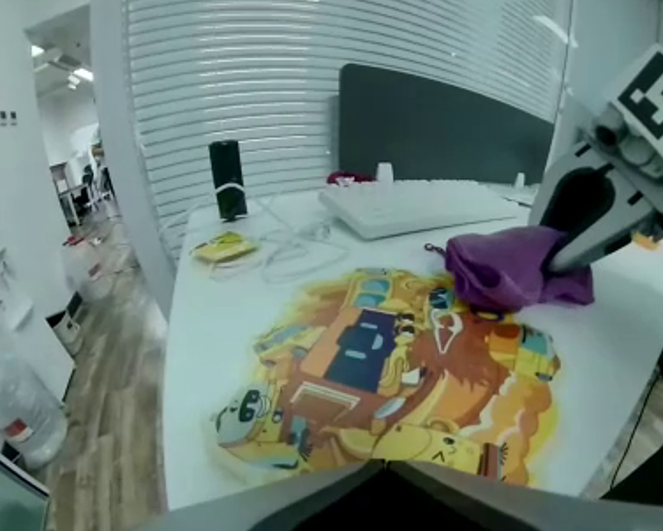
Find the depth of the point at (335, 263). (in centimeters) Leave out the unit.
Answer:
27.2
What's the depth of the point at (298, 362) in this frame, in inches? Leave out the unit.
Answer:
6.0
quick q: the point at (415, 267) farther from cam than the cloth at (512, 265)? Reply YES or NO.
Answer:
YES.
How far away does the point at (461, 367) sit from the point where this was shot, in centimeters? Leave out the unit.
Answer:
13.9
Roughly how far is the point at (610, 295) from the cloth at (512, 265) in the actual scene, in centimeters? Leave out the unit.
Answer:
19.2
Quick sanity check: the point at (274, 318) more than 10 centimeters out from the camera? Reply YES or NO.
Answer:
YES.
